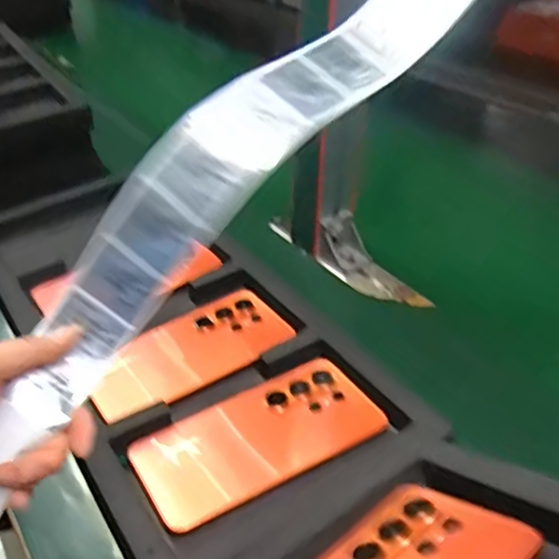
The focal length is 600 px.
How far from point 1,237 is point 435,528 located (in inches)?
21.57

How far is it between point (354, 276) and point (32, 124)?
1.385 feet

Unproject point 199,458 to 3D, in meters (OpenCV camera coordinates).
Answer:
(-0.055, 0.123, 0.400)

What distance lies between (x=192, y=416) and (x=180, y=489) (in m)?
0.062

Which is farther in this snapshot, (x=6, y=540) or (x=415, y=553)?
(x=6, y=540)

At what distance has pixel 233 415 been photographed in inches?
16.97

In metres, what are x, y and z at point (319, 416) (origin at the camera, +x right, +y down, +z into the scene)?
(0.028, 0.099, 0.432)

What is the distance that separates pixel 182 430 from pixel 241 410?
0.153 feet

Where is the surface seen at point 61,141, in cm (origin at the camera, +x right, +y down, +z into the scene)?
(-27.4, -17.2, 75.4)

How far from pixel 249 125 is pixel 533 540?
236mm

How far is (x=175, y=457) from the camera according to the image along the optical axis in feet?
1.312

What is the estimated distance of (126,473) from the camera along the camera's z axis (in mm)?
390

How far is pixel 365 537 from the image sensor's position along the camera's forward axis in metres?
0.311

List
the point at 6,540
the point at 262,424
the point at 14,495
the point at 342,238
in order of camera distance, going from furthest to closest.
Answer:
the point at 342,238 → the point at 6,540 → the point at 262,424 → the point at 14,495

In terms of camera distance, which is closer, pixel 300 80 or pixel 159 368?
pixel 300 80

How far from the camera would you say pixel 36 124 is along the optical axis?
712 mm

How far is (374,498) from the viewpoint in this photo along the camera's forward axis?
0.336 meters

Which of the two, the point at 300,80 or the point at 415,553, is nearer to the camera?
the point at 415,553

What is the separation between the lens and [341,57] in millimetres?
351

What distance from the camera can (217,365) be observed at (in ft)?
1.581

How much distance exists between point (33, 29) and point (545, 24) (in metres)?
0.980

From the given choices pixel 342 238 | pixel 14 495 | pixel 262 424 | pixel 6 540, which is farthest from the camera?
pixel 342 238

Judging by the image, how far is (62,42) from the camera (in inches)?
56.28
